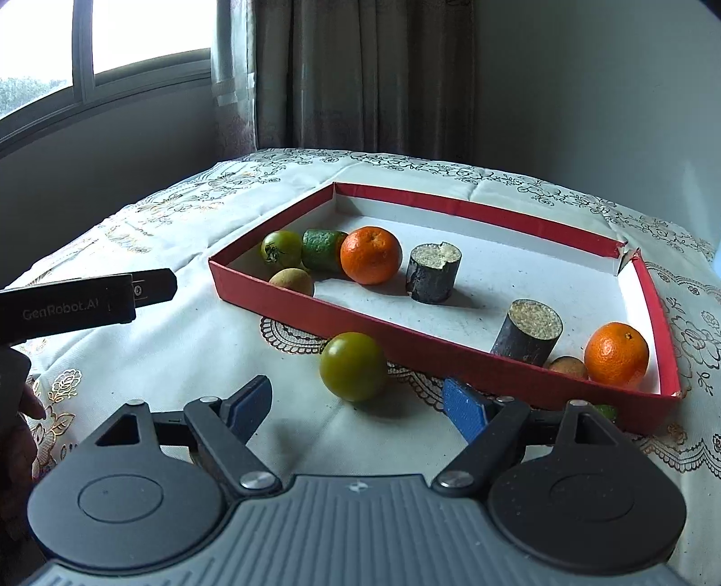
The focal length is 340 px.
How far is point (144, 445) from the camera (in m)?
0.063
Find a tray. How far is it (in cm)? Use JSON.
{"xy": [586, 275], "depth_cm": 25.2}
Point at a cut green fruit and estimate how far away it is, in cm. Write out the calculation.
Location: (321, 244)
Edges: (322, 270), (325, 230)
Apparent span = √((325 - 322)² + (270 - 230)²) = 40 px
Actual span ≈ 3.0 cm
Depth = focal length × actual span / apparent span = 340 × 3.0 / 40 = 25.5 cm
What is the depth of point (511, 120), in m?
0.959
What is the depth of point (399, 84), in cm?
80.2
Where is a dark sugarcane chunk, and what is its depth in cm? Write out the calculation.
Location: (434, 265)
Edges: (408, 266), (455, 277)
Apparent span = √((455 - 408)² + (277 - 266)²) = 48 px
Actual span ≈ 3.2 cm
Depth = focal length × actual span / apparent span = 340 × 3.2 / 48 = 22.7 cm
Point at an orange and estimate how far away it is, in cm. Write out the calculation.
Location: (371, 255)
Edges: (340, 255), (402, 255)
Apparent span = 402 - 340 = 62 px
Actual span ≈ 4.3 cm
Depth = focal length × actual span / apparent span = 340 × 4.3 / 62 = 23.6 cm
